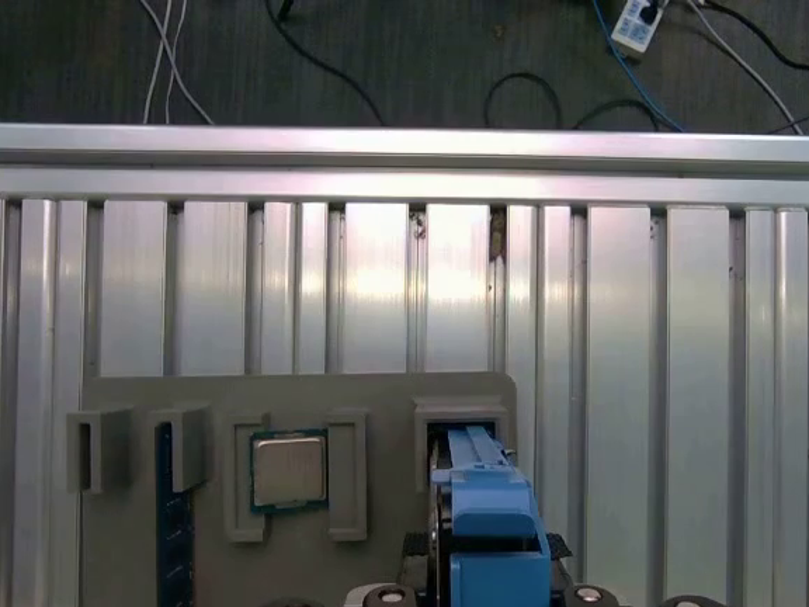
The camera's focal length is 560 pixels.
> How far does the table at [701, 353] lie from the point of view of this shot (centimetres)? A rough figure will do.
28 cm
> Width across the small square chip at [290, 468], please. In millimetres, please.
33 mm
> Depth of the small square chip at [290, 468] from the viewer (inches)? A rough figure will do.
10 in
